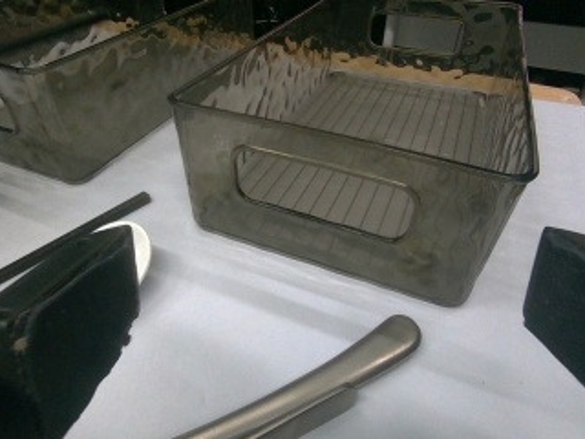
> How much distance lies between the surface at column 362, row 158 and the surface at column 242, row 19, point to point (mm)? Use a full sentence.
The real-world distance between the surface at column 362, row 158 and the surface at column 242, row 19 is approximately 299 millimetres.
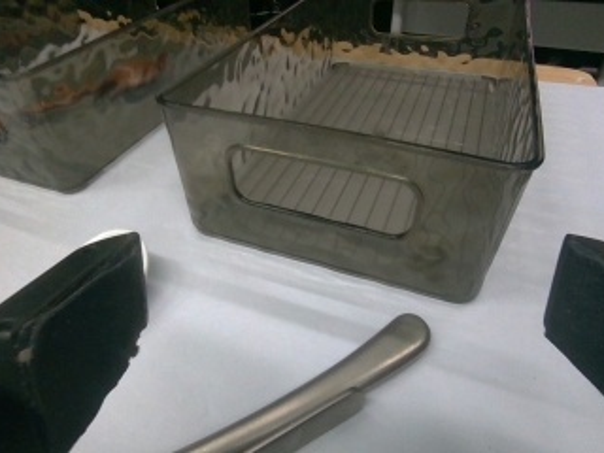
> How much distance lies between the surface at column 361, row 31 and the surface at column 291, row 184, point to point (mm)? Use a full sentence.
The real-world distance between the surface at column 361, row 31 and the surface at column 291, row 184 is approximately 212 millimetres.
